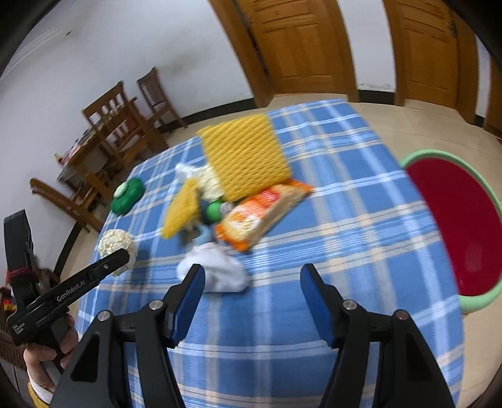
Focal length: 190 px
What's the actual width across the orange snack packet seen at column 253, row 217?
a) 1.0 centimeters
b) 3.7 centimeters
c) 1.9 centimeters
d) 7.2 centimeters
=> b)
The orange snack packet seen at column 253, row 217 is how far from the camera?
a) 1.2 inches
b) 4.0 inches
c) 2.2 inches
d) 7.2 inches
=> d)
